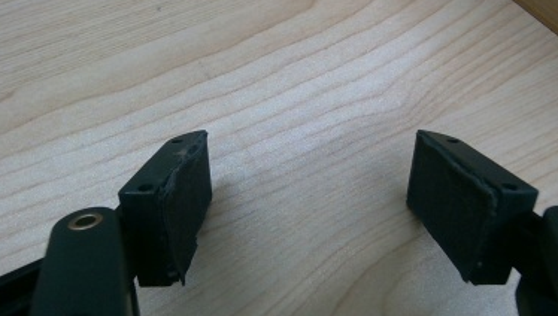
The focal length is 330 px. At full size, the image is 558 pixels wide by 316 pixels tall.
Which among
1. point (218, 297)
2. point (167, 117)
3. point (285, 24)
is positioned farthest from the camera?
point (285, 24)

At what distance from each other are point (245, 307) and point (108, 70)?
0.339 feet

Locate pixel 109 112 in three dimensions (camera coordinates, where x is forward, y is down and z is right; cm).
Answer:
(12.0, -1.7, -6.2)

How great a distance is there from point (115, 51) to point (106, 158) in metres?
0.05

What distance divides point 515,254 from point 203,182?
7.2 centimetres

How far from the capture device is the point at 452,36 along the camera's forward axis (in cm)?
13.5

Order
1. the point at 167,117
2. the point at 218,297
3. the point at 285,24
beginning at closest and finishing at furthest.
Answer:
the point at 218,297, the point at 167,117, the point at 285,24

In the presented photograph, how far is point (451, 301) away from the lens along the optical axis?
89 millimetres

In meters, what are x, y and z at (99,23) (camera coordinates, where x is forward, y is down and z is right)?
(0.141, -0.058, -0.077)

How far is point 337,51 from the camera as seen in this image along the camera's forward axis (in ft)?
0.43

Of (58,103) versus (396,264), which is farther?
(58,103)

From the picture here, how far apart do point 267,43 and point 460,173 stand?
9.4 centimetres

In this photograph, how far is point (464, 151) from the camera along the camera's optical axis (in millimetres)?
73

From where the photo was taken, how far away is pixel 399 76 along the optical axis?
0.13 metres

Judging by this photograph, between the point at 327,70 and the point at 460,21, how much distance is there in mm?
66

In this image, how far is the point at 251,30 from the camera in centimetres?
13.8

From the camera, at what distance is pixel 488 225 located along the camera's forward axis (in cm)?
5.8

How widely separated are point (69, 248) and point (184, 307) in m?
0.04

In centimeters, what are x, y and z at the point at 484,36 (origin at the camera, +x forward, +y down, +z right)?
(13.5, -5.2, 8.7)

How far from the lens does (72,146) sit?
0.11m

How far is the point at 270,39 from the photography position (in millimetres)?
135

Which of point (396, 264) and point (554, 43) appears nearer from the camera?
point (396, 264)
